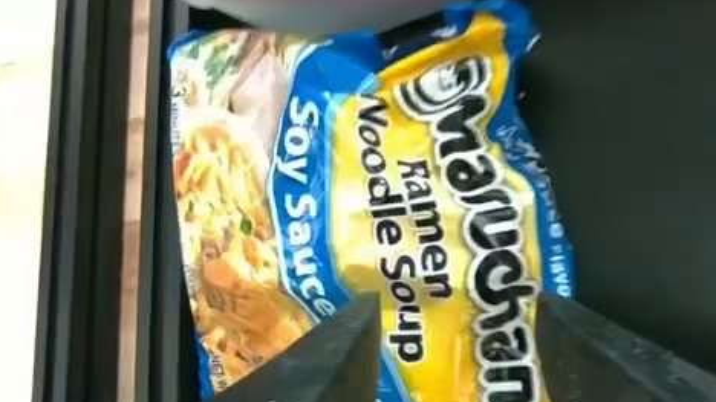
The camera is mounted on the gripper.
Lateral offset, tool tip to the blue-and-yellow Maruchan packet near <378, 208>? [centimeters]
1.8 cm to the left.

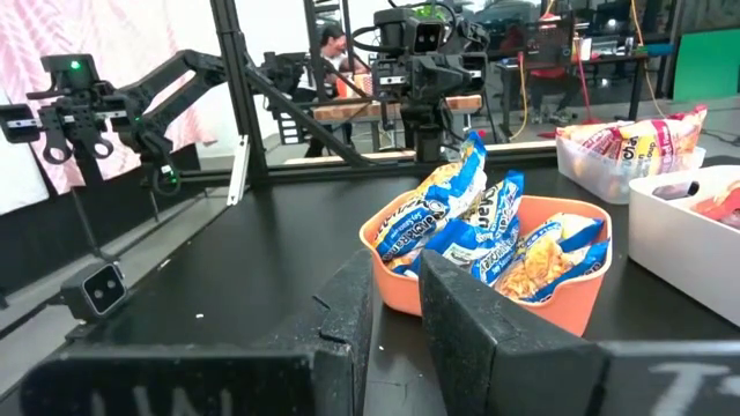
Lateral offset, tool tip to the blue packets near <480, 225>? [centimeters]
8.3 cm to the right.

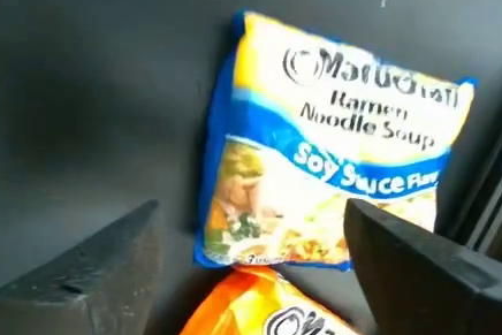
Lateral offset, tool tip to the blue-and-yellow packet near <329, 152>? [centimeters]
3.3 cm to the right.

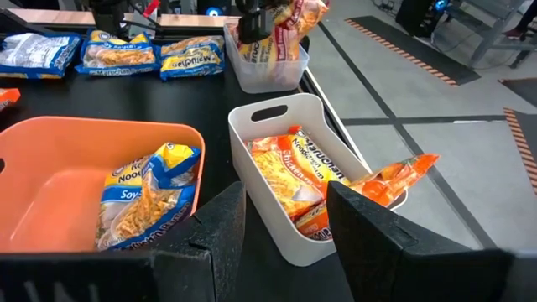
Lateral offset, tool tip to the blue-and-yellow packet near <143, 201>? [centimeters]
12.5 cm to the left.

